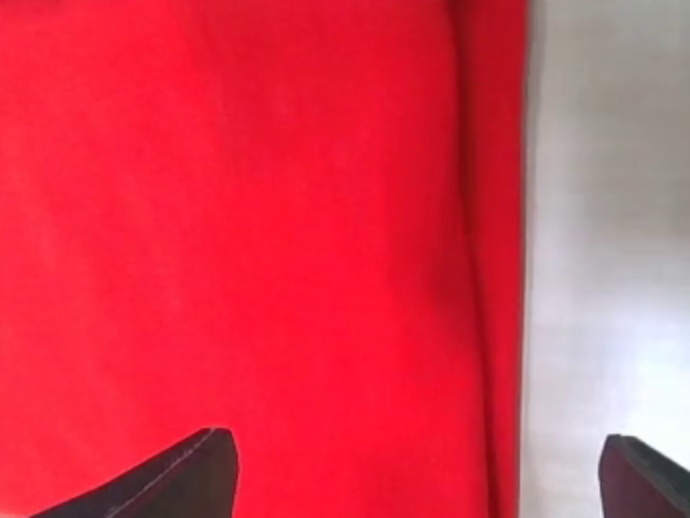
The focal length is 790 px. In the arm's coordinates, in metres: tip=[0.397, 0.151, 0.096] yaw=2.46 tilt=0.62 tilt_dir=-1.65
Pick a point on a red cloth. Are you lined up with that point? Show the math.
Red cloth: at (165, 143)
Going straight down, the gripper lands at: (518, 327)
Offset right in the image ≈ -0.106 m
Offset up in the image ≈ 0.044 m
Image right, in the arm's axes = (cos(yaw), sin(yaw)) = (cos(2.46), sin(2.46)) = (-0.777, 0.630)
Image up, in the arm's axes = (-sin(yaw), cos(yaw)) = (-0.630, -0.777)
Move = offset right × image right + offset up × image up = -0.106 × (-0.777, 0.630) + 0.044 × (-0.630, -0.777) = (0.055, -0.101) m
Goal = tip + move = (0.397, 0.151) + (0.055, -0.101) = (0.452, 0.050) m
Length of the move = √(0.055² + (-0.101)²) = 0.115 m
Lined up (within 0.02 m)? 0.115 ≥ 0.02, so no
